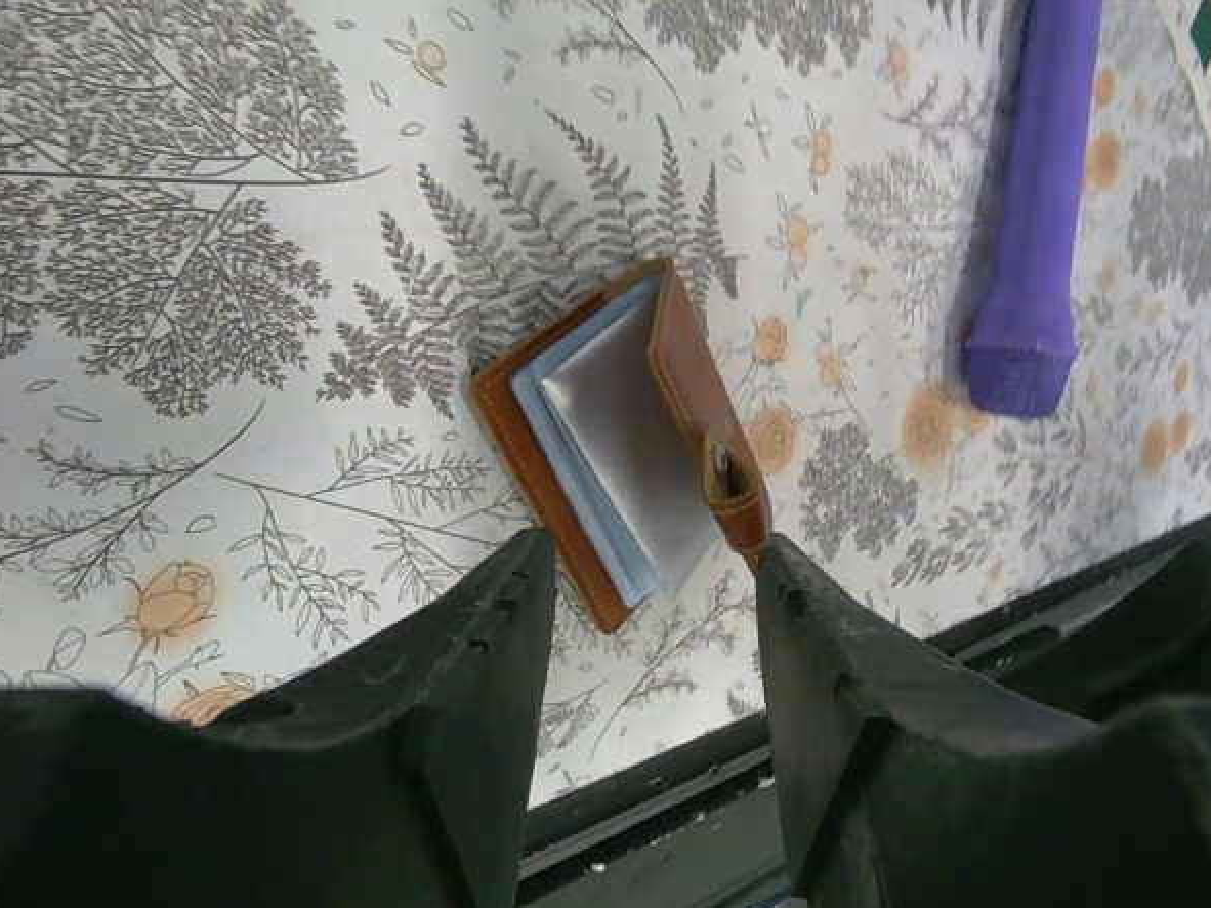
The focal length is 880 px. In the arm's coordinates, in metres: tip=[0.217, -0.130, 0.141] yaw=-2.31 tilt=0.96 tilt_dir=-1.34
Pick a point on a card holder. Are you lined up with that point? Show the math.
Card holder: pixel (675, 367)
Going straight down, the gripper lands at: (364, 451)
Offset right in the picture ≈ 0.089 m
Offset up in the picture ≈ 0.023 m
Picture right, in the arm's axes = (cos(yaw), sin(yaw)) = (cos(-2.31), sin(-2.31)) = (-0.674, -0.739)
Picture up, in the arm's axes = (-sin(yaw), cos(yaw)) = (0.739, -0.674)
Move = offset right × picture right + offset up × picture up = 0.089 × (-0.674, -0.739) + 0.023 × (0.739, -0.674) = (-0.043, -0.081) m
Target = tip + move = (0.217, -0.130) + (-0.043, -0.081) = (0.174, -0.211) m
Length of the move = √((-0.043)² + (-0.081)²) = 0.092 m
Lined up (within 0.02 m)? 0.092 ≥ 0.02, so no
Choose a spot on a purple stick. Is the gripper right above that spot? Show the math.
Purple stick: pixel (1019, 351)
Going straight down, the gripper lands at: (364, 451)
Offset right in the picture ≈ 0.283 m
Offset up in the picture ≈ 0.024 m
Picture right, in the arm's axes = (cos(yaw), sin(yaw)) = (cos(-2.31), sin(-2.31)) = (-0.674, -0.739)
Picture up, in the arm's axes = (-sin(yaw), cos(yaw)) = (0.739, -0.674)
Move = offset right × picture right + offset up × picture up = 0.283 × (-0.674, -0.739) + 0.024 × (0.739, -0.674) = (-0.173, -0.225) m
Target = tip + move = (0.217, -0.130) + (-0.173, -0.225) = (0.044, -0.355) m
Length of the move = √((-0.173)² + (-0.225)²) = 0.284 m
Lined up (within 0.02 m)? 0.284 ≥ 0.02, so no
